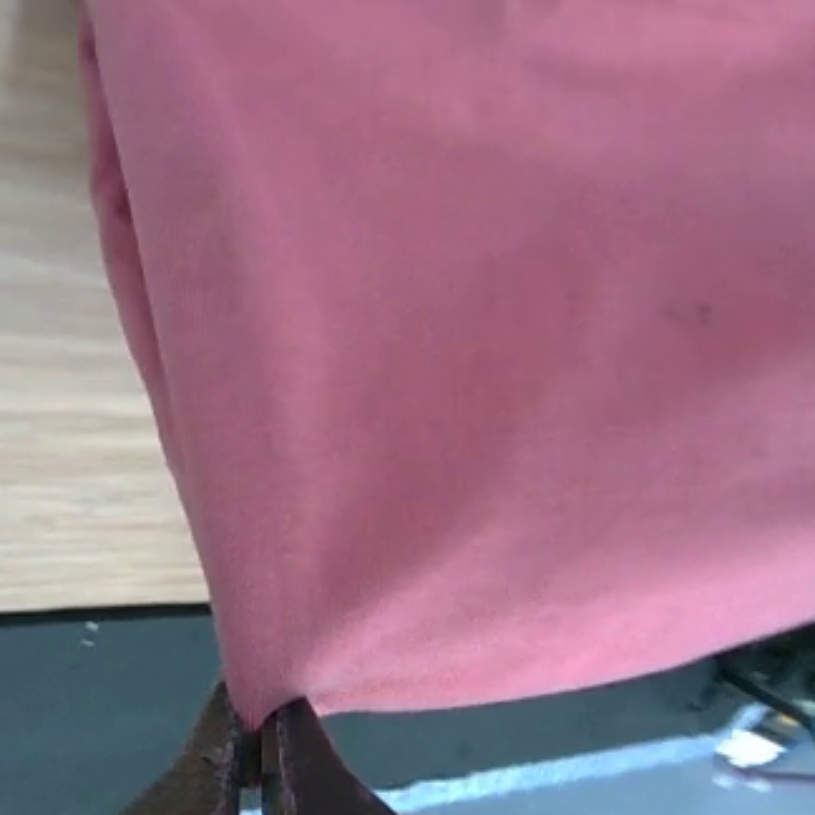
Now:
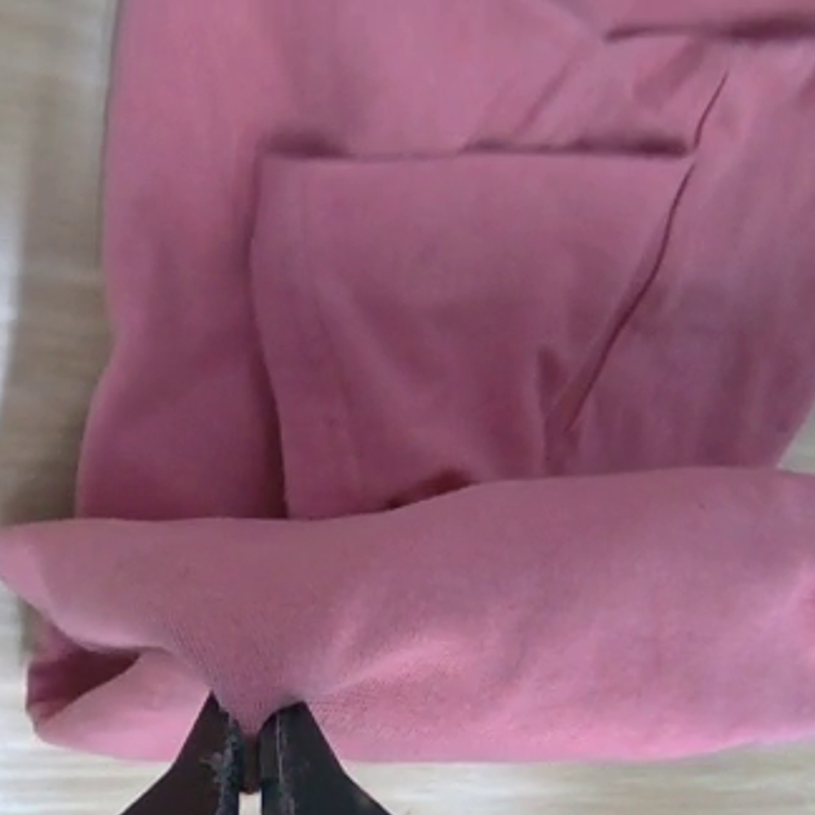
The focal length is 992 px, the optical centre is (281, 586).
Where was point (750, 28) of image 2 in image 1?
out of view
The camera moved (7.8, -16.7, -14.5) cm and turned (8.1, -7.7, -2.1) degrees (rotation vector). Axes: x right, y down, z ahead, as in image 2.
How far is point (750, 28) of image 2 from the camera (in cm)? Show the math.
Same point in image 1: out of view, so can't triangulate
Depth ≈ 24.7 cm
